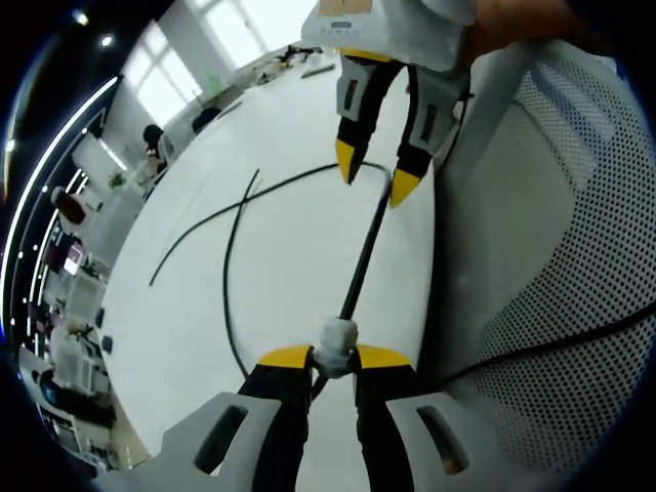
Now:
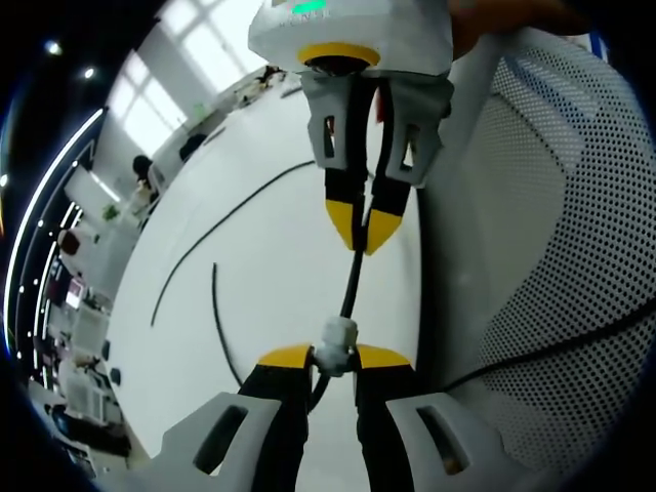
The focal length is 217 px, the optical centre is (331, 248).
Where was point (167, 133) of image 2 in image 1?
[181, 105]
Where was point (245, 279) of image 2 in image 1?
[253, 256]
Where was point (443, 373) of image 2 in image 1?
[442, 369]
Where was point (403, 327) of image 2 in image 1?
[408, 320]
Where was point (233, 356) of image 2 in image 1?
[234, 333]
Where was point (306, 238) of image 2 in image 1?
[320, 221]
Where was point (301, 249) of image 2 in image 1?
[313, 232]
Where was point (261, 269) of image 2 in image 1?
[270, 248]
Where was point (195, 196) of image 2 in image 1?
[205, 169]
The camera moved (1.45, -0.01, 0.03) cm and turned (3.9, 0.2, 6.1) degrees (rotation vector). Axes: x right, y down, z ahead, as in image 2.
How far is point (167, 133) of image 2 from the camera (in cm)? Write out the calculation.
Same point in image 1: (181, 105)
Lens distortion: too large to triangulate
Depth by eye ≈ 220.2 cm
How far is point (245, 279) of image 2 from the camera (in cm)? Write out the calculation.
Same point in image 1: (253, 256)
Lens distortion: small
Without the rotation = (253, 256) rotated by (-3.9, -0.2, -6.1) degrees = (254, 279)
Disparity in x = 254 − 245 = 9 px, too small to triangulate
Depth by eye ≈ 31.1 cm
